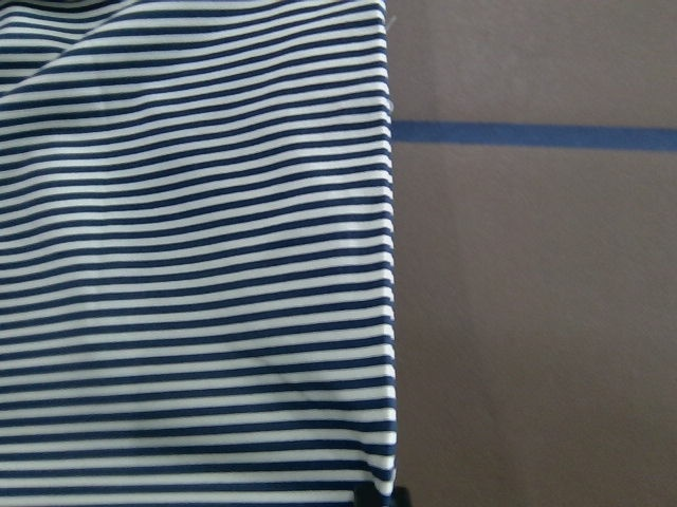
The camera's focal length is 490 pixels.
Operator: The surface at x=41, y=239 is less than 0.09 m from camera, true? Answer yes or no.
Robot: No
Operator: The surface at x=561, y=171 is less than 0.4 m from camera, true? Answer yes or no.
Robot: Yes
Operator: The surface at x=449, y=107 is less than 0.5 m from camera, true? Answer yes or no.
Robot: Yes
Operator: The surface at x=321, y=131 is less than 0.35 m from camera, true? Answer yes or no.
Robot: Yes
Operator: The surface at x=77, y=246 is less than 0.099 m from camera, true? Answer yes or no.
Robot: No
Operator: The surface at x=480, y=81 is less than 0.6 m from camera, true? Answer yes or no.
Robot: Yes
